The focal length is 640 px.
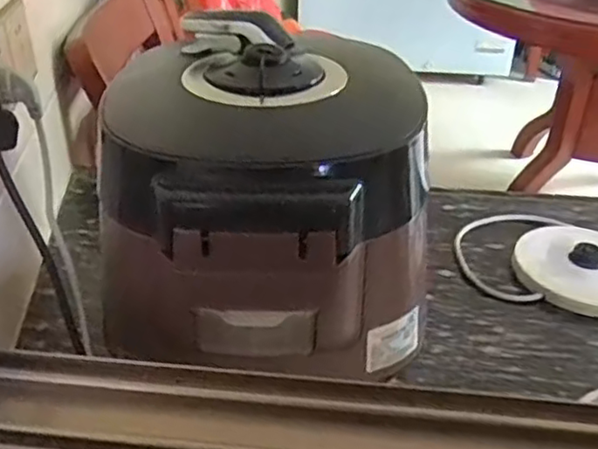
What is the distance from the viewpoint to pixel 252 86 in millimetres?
487

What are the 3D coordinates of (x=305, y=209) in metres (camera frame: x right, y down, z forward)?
(0.004, -0.010, 0.418)

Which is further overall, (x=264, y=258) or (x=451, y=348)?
(x=451, y=348)

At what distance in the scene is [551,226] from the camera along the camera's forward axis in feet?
2.661

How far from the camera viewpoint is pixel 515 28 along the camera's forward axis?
1784mm

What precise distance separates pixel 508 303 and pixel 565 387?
0.116 meters

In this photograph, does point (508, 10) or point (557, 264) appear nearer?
point (557, 264)

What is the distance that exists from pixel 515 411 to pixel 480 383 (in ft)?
0.820

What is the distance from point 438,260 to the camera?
76.1 cm

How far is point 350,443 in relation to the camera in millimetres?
369

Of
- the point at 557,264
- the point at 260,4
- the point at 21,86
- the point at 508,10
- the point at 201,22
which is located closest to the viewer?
the point at 201,22

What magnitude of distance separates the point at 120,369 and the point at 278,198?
146mm

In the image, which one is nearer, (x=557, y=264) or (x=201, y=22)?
(x=201, y=22)

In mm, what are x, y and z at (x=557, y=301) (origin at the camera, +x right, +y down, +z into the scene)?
(276, 82, 702)

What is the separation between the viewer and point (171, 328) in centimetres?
54.7

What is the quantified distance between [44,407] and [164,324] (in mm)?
172

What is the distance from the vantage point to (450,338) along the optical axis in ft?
2.153

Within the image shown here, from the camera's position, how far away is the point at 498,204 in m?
0.874

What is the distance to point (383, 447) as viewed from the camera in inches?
14.44

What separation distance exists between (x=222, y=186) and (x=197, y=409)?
0.139 m

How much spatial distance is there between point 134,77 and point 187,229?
0.235 m

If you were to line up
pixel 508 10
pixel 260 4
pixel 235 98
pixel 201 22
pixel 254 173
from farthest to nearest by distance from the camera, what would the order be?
pixel 260 4 → pixel 508 10 → pixel 201 22 → pixel 235 98 → pixel 254 173

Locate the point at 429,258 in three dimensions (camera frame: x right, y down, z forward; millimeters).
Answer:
(154, 39, 763)
